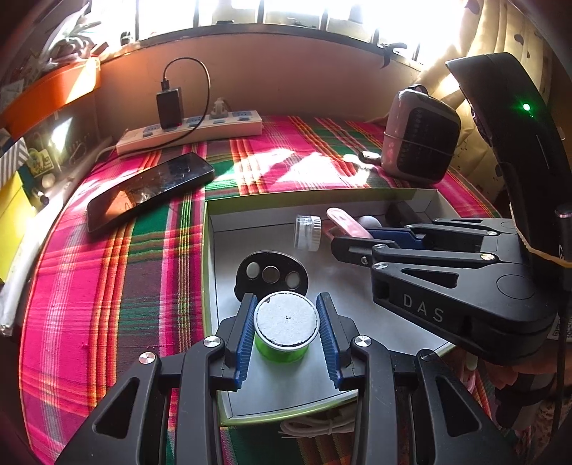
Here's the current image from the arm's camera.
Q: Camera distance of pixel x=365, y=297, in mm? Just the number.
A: 154
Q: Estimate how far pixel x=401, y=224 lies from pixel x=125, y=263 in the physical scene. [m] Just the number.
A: 0.250
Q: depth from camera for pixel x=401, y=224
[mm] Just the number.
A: 184
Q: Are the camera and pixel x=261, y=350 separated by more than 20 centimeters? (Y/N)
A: N
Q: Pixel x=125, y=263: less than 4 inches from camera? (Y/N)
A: N
